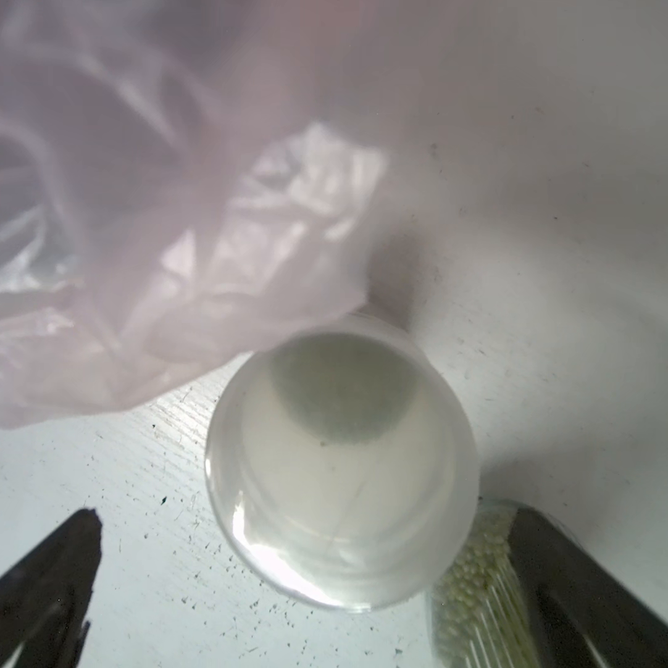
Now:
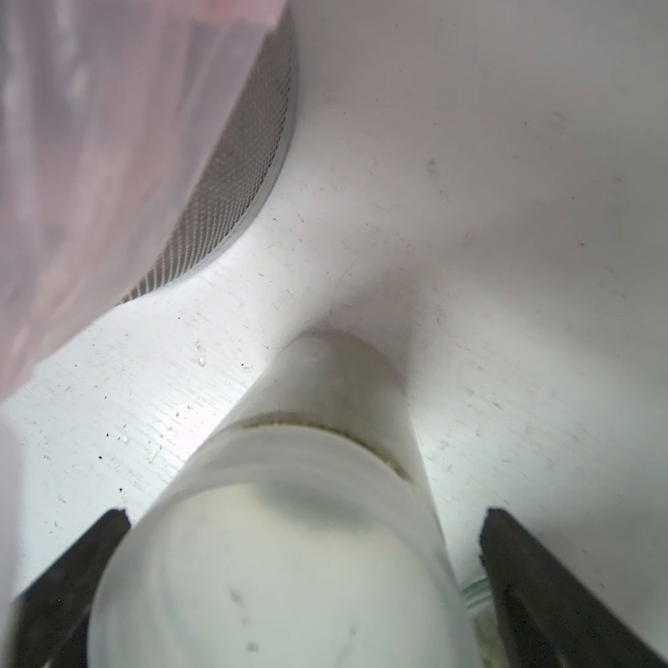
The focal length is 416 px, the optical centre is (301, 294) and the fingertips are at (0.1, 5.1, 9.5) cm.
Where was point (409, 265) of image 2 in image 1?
[412, 233]
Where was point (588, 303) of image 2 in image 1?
[558, 266]
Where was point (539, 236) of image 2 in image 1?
[520, 209]
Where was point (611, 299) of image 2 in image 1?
[576, 262]
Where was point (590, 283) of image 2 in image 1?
[559, 248]
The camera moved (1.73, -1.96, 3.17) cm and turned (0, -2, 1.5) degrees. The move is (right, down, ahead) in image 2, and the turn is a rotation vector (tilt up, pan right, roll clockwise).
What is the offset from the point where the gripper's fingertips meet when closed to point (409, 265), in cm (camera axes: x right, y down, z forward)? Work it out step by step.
In image 1: (412, 233)
Lens distortion: small, but non-square pixels can throw off triangulation
Depth by eye ≈ 18.4 cm
Right of the camera = (x - centre x) * depth / focal length = (409 - 301) * 18.4 / 416 = 4.8 cm
Down from the camera = (y - centre y) * depth / focal length = (265 - 294) * 18.4 / 416 = -1.3 cm
From the fingertips = (right, down, depth) - fingertips = (4.8, -1.3, 18.4) - (0.1, 5.1, 9.5) = (4.7, -6.4, 8.9) cm
Would closing now pinch that exact spot? no
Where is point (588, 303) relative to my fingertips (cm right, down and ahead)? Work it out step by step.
In image 1: (558, 266)
Lens distortion: small, but non-square pixels can throw off triangulation
Depth by eye ≈ 17.5 cm
Right of the camera = (x - centre x) * depth / focal length = (588 - 301) * 17.5 / 416 = 12.1 cm
Down from the camera = (y - centre y) * depth / focal length = (303 - 294) * 17.5 / 416 = 0.4 cm
From the fingertips = (right, down, depth) - fingertips = (12.1, 0.4, 17.5) - (0.1, 5.1, 9.5) = (12.0, -4.7, 8.0) cm
Would closing now pinch that exact spot? no
